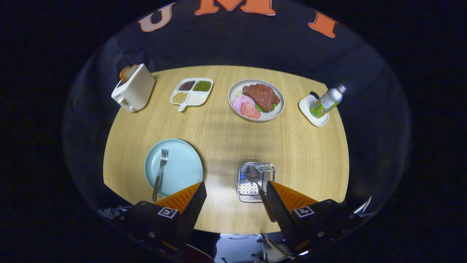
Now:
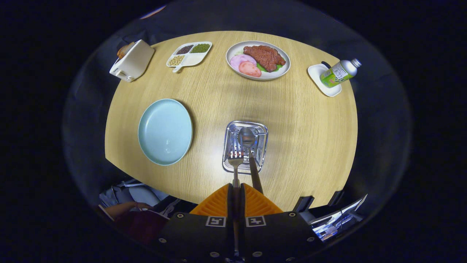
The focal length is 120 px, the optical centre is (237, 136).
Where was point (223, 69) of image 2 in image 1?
[226, 111]
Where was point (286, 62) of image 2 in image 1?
[280, 100]
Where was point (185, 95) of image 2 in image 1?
[191, 136]
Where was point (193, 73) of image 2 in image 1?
[197, 113]
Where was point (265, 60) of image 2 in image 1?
[263, 100]
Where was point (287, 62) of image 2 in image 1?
[281, 100]
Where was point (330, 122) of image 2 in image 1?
[322, 149]
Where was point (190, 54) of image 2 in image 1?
[193, 92]
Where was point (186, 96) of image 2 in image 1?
[192, 138]
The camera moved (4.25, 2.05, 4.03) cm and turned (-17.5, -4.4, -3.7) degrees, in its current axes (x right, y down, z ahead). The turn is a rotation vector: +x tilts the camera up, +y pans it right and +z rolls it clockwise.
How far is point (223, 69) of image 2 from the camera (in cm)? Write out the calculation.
In image 1: (226, 111)
Lens distortion: too large to triangulate
Depth by eye ≈ 30.8 cm
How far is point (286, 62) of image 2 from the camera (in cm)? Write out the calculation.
In image 1: (280, 100)
Lens distortion: too large to triangulate
Depth by eye ≈ 27.6 cm
